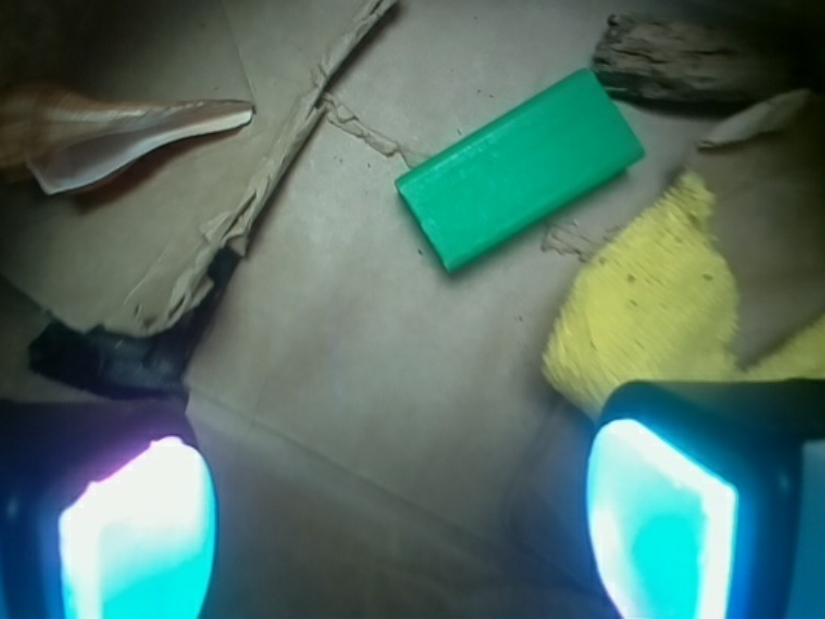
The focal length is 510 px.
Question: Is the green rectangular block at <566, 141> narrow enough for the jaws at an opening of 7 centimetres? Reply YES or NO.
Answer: YES

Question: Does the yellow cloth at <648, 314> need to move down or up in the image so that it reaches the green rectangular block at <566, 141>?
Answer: up

